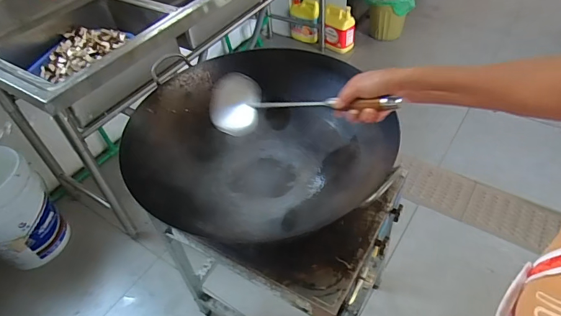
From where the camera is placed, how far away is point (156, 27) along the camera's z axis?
1358 millimetres

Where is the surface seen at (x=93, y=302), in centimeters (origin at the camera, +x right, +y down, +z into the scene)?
(-72.0, 55.3, 148.9)

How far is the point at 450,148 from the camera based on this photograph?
1811mm

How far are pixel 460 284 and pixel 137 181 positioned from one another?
129.4 cm

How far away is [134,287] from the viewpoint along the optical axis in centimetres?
156.0

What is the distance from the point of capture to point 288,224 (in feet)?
2.487

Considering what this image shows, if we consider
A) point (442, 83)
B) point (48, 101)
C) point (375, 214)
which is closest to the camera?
point (442, 83)

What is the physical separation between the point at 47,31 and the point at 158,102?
852 millimetres

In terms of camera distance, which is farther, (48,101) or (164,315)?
(164,315)

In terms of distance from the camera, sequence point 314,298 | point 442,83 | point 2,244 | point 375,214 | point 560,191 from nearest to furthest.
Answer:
1. point 442,83
2. point 314,298
3. point 375,214
4. point 2,244
5. point 560,191

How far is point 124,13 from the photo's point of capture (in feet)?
4.992

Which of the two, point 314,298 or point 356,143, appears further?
point 356,143

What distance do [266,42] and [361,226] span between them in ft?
6.989

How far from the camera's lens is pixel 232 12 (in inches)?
64.97

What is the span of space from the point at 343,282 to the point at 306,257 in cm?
9.2

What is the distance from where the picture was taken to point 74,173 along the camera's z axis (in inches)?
66.22

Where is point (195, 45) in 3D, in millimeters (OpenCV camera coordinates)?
(-338, -446, 1531)

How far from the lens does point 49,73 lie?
1.353 meters

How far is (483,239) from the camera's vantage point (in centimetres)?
160.9

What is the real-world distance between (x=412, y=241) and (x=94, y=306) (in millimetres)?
1284

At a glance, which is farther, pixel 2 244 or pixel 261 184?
pixel 2 244

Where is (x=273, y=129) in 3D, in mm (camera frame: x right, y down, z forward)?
(-18, -78, 1046)

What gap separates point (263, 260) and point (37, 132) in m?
1.159
